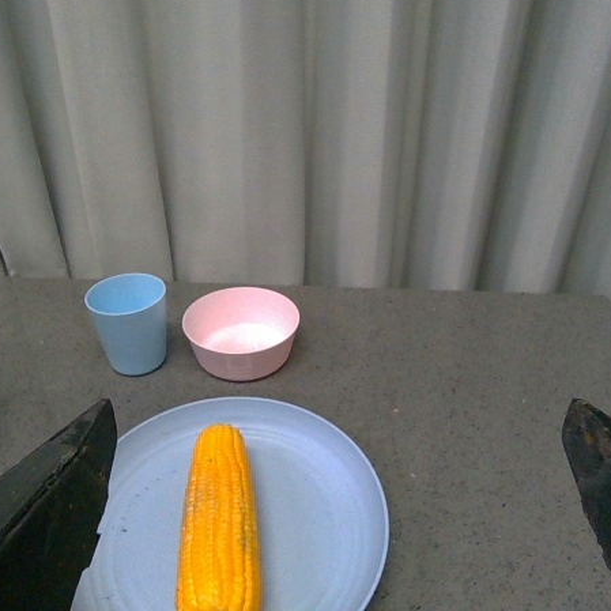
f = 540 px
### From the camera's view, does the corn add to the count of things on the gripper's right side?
no

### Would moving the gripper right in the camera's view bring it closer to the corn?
no

